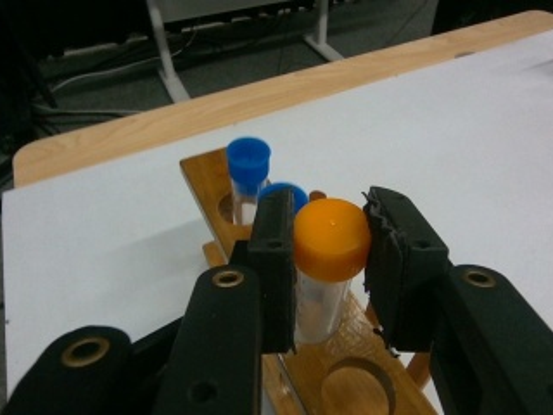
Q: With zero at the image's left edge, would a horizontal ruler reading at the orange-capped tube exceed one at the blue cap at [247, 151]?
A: yes
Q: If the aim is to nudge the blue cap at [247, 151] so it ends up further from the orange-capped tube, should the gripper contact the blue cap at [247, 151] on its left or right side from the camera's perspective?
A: right
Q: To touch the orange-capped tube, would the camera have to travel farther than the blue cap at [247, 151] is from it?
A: no
